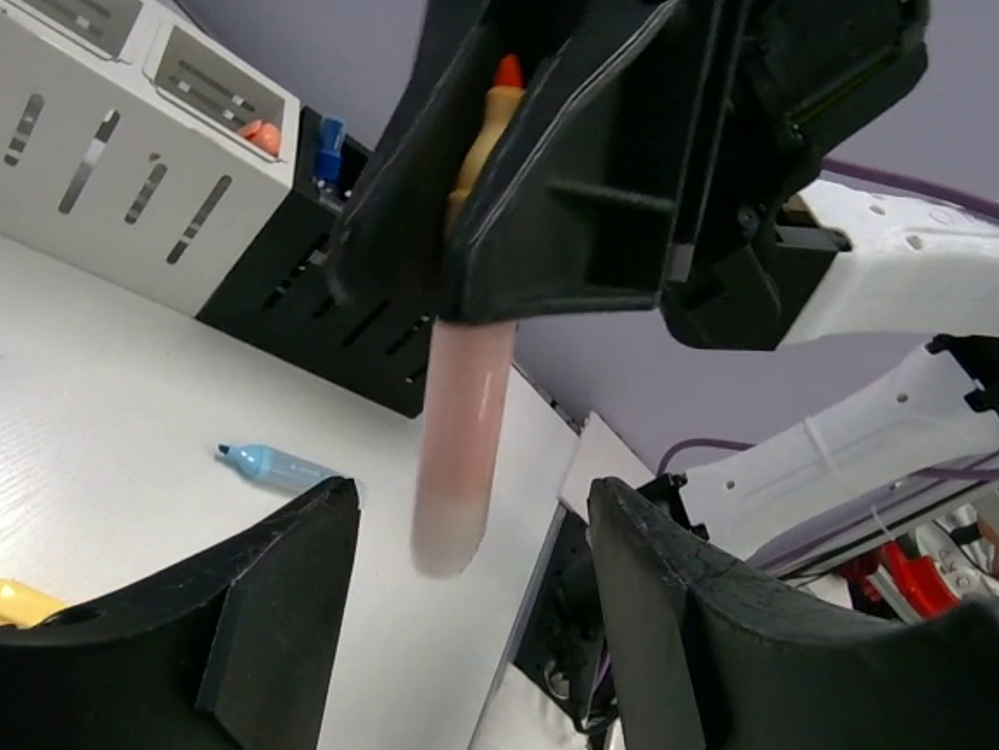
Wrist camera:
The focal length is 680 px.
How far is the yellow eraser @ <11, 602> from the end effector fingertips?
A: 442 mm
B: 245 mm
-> B
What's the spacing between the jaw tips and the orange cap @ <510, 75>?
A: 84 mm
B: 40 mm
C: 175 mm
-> A
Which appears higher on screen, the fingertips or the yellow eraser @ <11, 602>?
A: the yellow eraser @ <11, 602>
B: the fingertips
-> B
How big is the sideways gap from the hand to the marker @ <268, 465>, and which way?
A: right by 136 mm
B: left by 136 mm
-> B
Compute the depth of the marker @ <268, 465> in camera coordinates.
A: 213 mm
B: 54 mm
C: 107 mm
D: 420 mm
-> D
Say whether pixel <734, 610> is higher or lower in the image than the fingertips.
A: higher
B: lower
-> B
